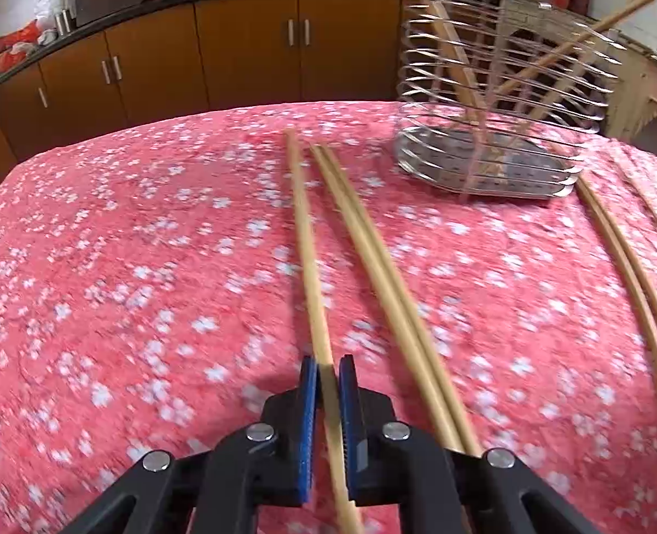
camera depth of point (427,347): 13 cm.
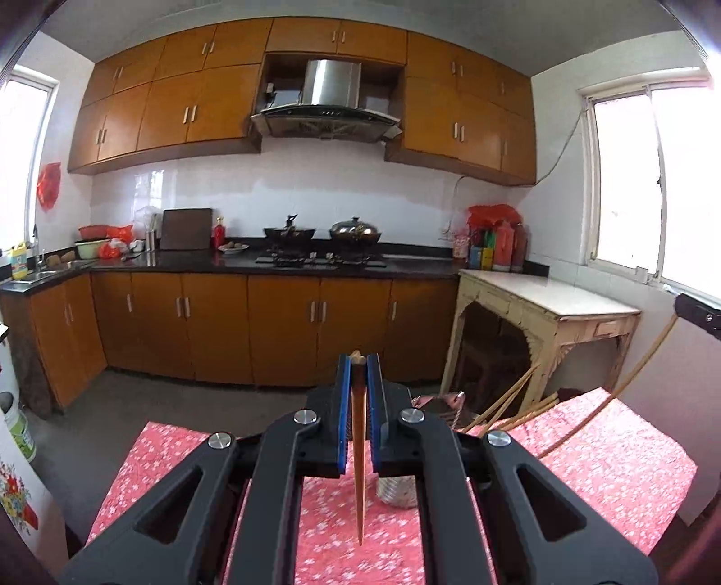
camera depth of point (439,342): 161 cm.
